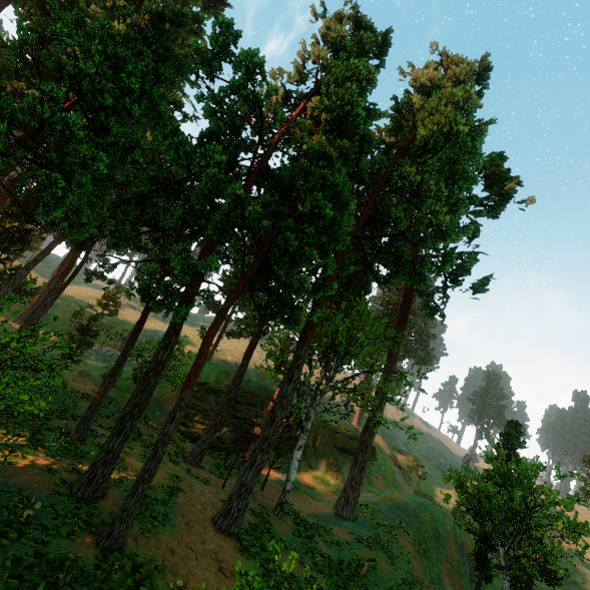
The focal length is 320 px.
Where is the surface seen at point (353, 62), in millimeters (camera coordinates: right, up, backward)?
(3662, 14642, -20143)

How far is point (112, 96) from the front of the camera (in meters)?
13.6

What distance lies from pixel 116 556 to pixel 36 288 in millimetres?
45794

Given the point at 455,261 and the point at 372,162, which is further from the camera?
the point at 372,162

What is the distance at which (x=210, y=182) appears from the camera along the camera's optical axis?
47.0 ft

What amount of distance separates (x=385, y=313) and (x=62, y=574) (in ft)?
181

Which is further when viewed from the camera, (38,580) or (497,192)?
(497,192)

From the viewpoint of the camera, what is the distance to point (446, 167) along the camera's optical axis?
25.9 metres

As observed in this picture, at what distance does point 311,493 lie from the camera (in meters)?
34.6

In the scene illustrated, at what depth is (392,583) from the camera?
20.6 metres

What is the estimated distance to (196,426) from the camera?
32939mm

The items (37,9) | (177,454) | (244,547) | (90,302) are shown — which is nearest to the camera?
(244,547)

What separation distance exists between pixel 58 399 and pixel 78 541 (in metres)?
16.3

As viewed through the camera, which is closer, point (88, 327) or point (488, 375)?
point (88, 327)

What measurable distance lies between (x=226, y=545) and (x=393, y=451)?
1904 inches

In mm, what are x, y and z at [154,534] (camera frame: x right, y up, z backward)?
(-5872, -10019, -13406)

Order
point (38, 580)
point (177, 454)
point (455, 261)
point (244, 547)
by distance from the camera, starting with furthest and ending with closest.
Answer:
point (177, 454) > point (455, 261) > point (244, 547) > point (38, 580)

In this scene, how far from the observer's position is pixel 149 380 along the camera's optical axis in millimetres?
15202

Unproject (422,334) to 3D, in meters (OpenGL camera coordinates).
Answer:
(28.00, -8.53, -70.94)

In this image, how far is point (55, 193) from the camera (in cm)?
1217

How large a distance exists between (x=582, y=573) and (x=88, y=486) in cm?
5936

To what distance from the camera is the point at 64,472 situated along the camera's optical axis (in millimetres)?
14852

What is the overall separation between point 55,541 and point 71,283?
256 ft
